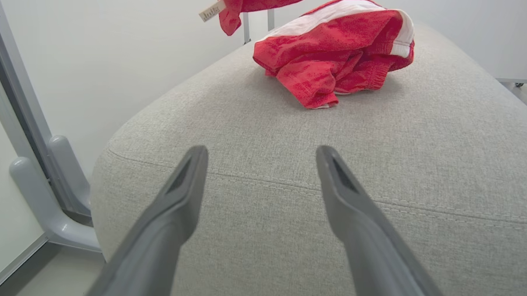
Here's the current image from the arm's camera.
For my lab report, what is the width of the clothing @ column 331, row 53 in cm? Just the number.
=> 15.7
What's the depth to the grey seat in cm? Just the number.
=> 21.4
Quick one: depth of the clothing @ column 331, row 53 in cm? Just the number.
=> 33.3
